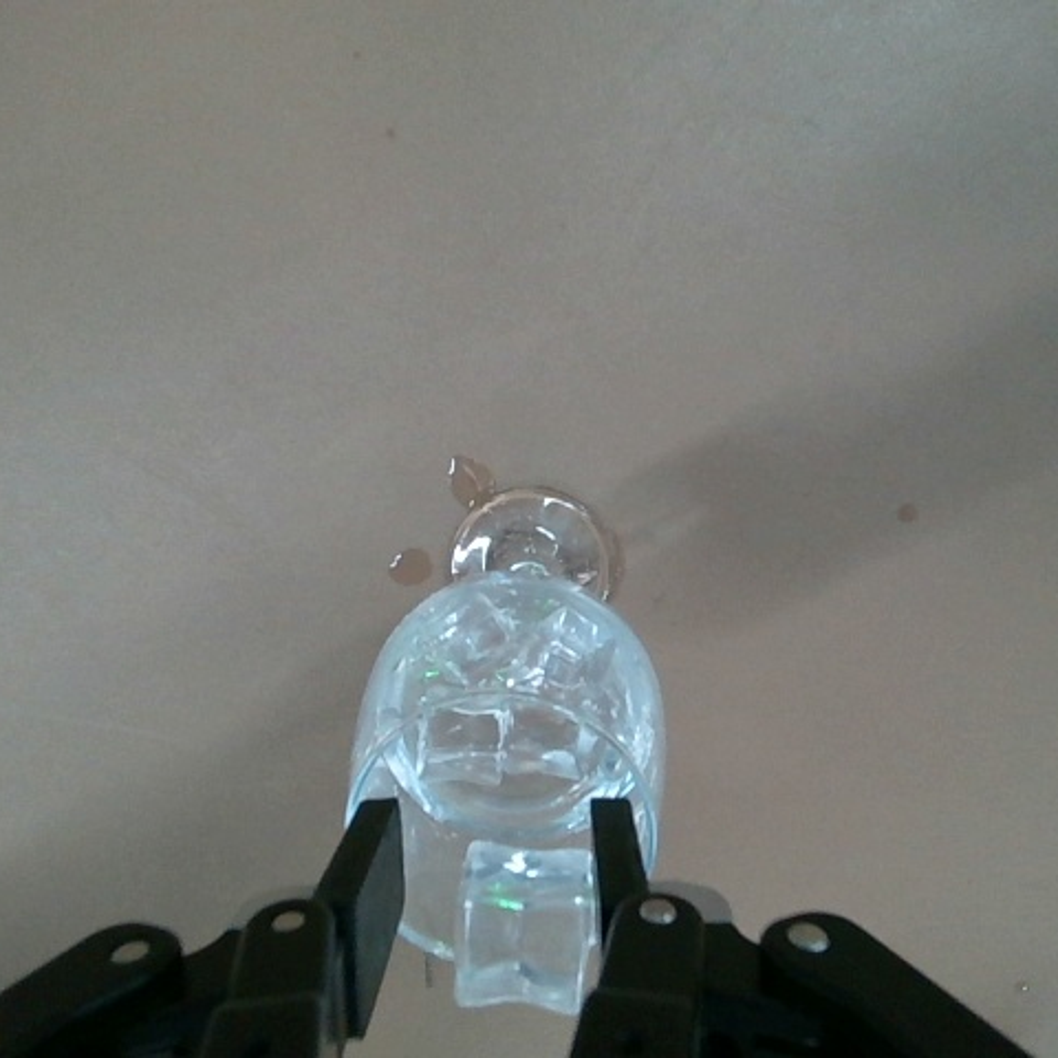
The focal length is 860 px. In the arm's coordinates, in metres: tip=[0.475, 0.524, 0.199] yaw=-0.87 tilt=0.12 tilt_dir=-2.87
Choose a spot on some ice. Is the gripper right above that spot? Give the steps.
Ice: at (527, 915)
Going straight down, the gripper lands at: (498, 810)
Gap right in the image ≈ 0.007 m
Gap up in the image ≈ -0.014 m
Image right, in the arm's axes = (cos(yaw), sin(yaw)) = (cos(-0.87), sin(-0.87)) = (0.645, -0.764)
Image up, in the arm's axes = (-sin(yaw), cos(yaw)) = (0.764, 0.645)
Move = gap right × image right + gap up × image up = 0.007 × (0.645, -0.764) + (-0.014) × (0.764, 0.645) = (-0.006, -0.014) m
New position = tip + move = (0.475, 0.524) + (-0.006, -0.014) = (0.469, 0.510) m
Distance to move = √((-0.006)² + (-0.014)²) = 0.015 m
Lined up (within 0.02 m)? 0.015 < 0.02, so yes
